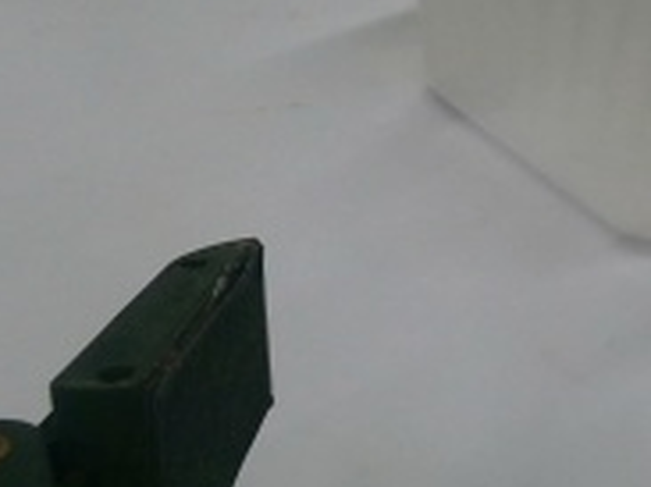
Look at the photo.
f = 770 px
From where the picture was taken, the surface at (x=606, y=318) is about 9 inches away.
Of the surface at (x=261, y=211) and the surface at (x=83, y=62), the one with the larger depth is the surface at (x=83, y=62).
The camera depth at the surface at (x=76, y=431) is 3 inches.
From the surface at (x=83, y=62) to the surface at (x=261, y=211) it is 5 inches.
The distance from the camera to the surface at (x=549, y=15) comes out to 8 inches.
